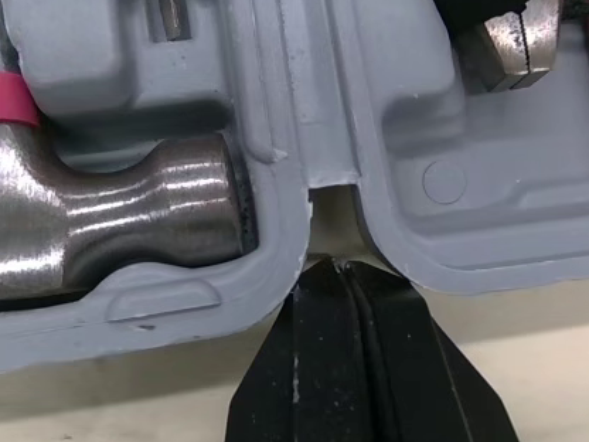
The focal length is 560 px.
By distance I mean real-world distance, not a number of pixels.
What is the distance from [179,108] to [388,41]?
0.117 feet

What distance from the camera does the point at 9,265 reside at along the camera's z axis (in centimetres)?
7.8

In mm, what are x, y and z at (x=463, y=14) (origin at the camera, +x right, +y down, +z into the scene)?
(27, -33, 90)

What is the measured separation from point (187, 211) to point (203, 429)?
4.3 cm

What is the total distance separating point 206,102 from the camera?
3.59 inches

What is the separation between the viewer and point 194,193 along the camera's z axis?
0.08 metres

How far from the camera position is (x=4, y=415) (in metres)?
0.10

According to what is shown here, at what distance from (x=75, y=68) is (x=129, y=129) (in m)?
0.01

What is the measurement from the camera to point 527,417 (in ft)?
0.34

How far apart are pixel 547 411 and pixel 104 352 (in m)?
0.08

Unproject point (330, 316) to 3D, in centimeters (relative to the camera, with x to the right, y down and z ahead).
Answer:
(0.5, 1.3, 7.7)

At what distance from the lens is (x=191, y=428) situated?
9.9cm

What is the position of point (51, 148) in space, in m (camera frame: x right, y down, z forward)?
(-0.038, -0.011, 0.088)

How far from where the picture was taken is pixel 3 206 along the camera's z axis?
8.0 centimetres

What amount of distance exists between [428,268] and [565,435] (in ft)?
0.17

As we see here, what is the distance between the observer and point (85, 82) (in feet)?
0.29

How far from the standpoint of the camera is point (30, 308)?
8.1cm
